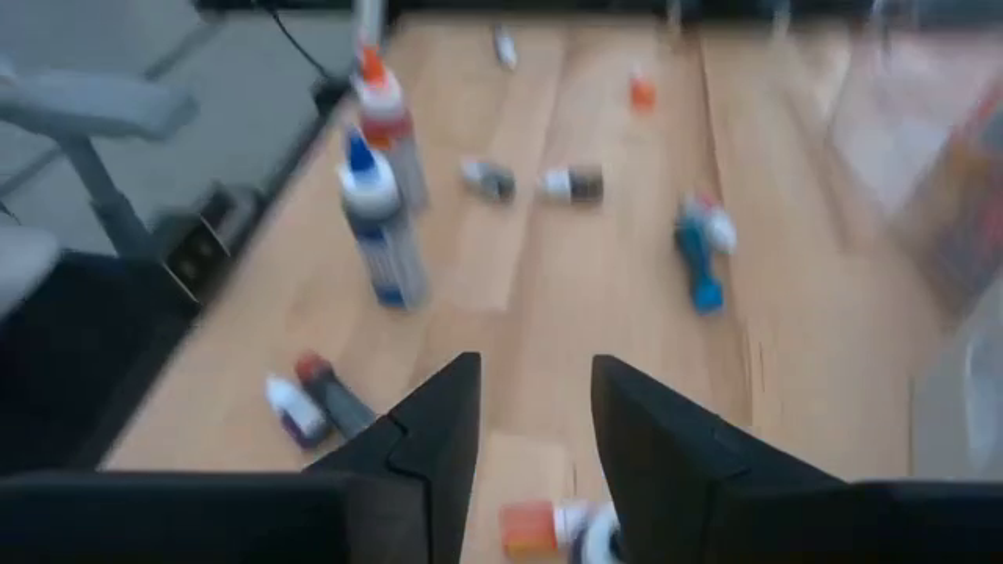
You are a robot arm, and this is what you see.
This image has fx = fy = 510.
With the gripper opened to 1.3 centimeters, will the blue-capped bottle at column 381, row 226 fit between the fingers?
Nope
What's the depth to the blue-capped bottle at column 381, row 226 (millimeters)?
Roughly 272 millimeters
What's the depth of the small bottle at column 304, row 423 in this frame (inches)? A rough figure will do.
Roughly 10 inches
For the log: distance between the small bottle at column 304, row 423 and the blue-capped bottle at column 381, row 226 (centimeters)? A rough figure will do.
Roughly 11 centimeters
